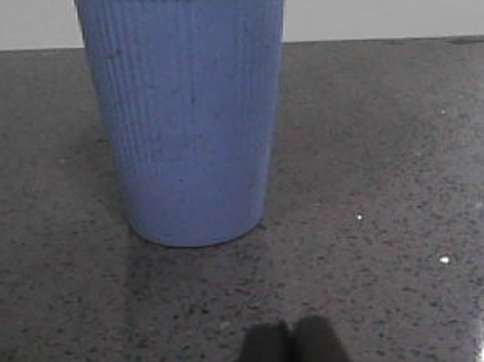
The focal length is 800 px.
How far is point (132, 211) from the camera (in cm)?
31.9
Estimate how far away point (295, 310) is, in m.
0.275
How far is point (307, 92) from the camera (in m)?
0.476
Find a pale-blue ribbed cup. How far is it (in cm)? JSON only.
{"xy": [180, 15], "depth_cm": 26.4}
